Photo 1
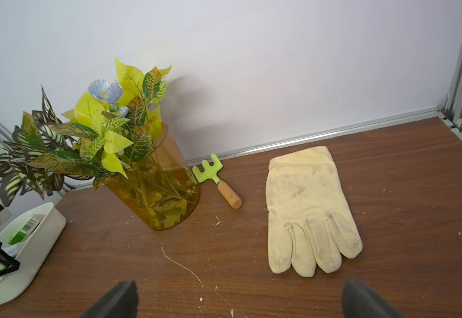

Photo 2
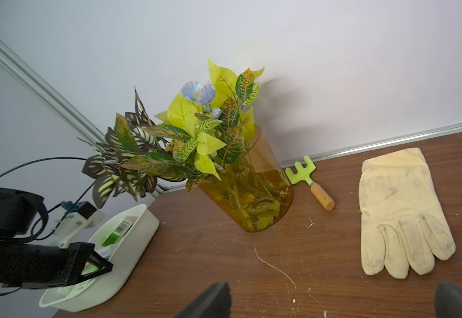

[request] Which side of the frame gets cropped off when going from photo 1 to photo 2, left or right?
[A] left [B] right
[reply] [B]
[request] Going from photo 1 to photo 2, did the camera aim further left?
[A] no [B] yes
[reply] [B]
